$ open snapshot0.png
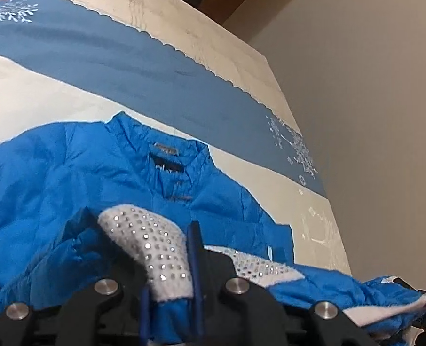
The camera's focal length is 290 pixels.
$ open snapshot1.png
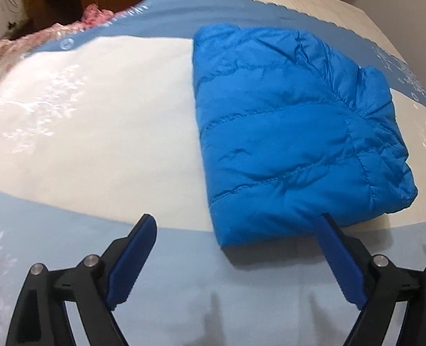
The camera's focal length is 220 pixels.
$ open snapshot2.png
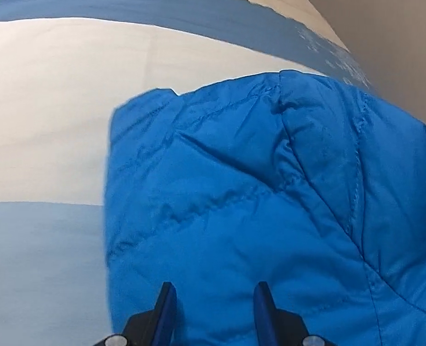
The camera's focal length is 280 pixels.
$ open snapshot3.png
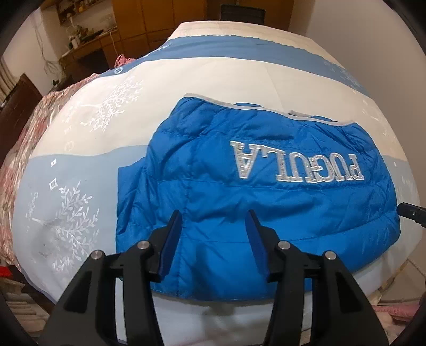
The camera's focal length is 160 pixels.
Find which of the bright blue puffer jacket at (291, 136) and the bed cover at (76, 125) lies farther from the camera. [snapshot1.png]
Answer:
The bed cover.
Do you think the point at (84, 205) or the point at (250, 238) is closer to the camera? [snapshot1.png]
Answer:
The point at (250, 238).
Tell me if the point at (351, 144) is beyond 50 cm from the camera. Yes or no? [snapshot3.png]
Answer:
No.
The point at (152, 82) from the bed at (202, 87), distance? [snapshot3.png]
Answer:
Approx. 15.1 cm.
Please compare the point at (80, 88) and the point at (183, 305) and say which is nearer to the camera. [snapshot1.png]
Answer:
The point at (183, 305).
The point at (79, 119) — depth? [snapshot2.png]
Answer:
Approx. 29.8 cm.
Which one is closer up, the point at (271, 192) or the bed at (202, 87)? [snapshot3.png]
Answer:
The point at (271, 192).
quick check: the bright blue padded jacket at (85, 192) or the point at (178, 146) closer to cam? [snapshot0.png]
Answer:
The bright blue padded jacket at (85, 192).
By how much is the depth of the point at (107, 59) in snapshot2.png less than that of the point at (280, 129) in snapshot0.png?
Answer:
53.8 cm.
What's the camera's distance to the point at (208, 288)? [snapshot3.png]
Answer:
Approx. 13.9 cm.
